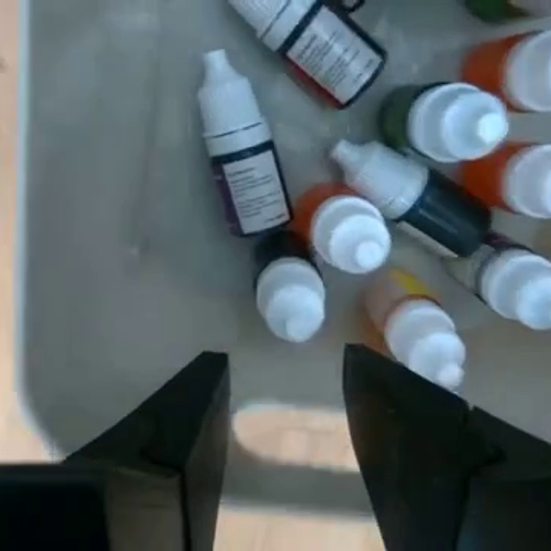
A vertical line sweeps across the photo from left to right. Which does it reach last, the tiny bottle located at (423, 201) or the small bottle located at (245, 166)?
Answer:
the tiny bottle
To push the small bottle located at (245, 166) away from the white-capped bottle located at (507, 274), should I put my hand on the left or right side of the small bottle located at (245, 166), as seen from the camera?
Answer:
right
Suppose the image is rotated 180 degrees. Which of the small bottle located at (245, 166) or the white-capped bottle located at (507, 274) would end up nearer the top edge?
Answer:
the white-capped bottle
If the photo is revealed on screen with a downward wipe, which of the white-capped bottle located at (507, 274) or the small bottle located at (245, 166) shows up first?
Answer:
the small bottle
